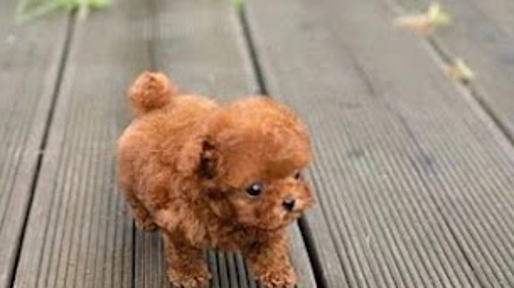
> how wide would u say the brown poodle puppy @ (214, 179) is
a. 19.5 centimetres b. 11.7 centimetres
b.
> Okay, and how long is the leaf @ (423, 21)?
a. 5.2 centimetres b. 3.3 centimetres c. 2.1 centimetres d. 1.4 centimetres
a.
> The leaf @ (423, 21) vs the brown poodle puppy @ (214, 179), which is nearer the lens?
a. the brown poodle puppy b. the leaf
a.
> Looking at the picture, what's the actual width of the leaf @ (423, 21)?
2.2 centimetres.
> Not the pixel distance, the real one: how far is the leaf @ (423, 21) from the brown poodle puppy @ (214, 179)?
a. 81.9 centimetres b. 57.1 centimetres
b.
